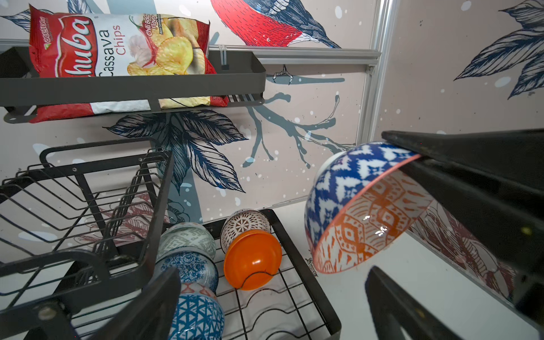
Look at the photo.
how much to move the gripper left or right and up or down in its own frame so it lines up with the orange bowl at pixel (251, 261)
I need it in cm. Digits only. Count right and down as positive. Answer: -3.6, 24.6
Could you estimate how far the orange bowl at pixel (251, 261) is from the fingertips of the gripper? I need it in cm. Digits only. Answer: 32.1
